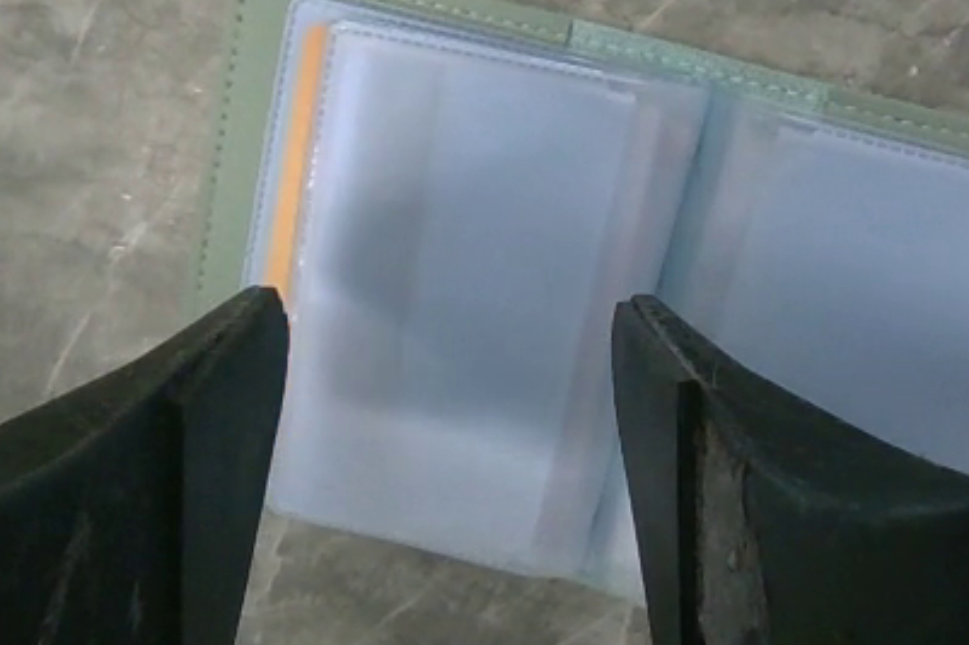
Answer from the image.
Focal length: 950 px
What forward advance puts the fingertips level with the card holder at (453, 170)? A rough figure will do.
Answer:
I'd say 0.03 m.
